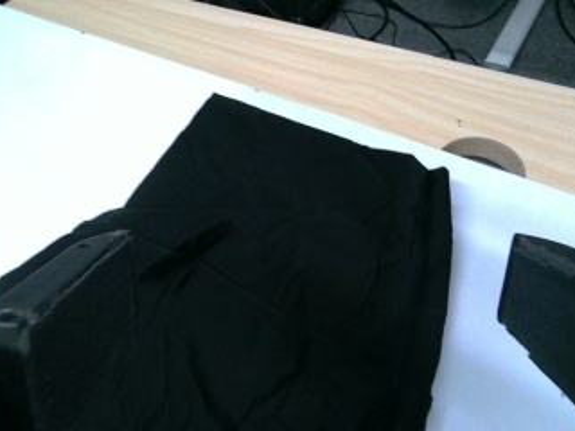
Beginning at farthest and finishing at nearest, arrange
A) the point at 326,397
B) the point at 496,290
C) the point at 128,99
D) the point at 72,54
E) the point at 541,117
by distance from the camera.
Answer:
the point at 72,54 → the point at 128,99 → the point at 541,117 → the point at 496,290 → the point at 326,397

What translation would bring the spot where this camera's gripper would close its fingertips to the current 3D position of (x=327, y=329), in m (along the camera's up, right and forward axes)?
(-0.040, 0.010, 0.047)

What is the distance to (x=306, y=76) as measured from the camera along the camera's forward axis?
302 millimetres

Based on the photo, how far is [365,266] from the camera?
6.94 inches

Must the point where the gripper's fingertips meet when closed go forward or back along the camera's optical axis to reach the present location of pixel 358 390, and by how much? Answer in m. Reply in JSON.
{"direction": "forward", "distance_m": 0.034}

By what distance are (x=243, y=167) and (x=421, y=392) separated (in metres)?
0.144

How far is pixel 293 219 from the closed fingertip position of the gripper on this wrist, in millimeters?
77

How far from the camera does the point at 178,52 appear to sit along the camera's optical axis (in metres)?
0.347

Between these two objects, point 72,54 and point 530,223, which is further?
point 72,54

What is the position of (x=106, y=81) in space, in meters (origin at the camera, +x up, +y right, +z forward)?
(0.107, -0.144, 0.307)

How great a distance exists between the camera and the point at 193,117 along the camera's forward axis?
244 millimetres

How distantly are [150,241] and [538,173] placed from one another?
21.7cm

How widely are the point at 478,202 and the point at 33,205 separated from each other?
0.269 metres

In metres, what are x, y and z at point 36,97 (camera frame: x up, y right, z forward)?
(0.096, -0.206, 0.313)

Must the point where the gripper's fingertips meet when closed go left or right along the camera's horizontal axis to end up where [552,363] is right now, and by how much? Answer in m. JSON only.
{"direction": "right", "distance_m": 0.047}

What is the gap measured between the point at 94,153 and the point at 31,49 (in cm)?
17.4

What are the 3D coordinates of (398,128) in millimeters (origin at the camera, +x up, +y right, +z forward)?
(58, 73, 261)

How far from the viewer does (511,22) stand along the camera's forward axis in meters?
1.198

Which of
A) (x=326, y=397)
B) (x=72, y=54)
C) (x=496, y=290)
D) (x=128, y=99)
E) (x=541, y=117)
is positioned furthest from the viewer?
(x=72, y=54)

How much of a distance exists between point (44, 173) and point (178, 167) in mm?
109

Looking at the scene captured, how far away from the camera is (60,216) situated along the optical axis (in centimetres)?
24.2

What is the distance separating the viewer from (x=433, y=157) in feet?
0.716

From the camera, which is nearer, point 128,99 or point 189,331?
point 189,331

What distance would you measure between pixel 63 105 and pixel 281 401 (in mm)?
280

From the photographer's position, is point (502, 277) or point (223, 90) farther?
point (223, 90)

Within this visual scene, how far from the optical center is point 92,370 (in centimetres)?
6.6

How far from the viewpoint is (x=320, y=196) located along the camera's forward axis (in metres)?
0.205
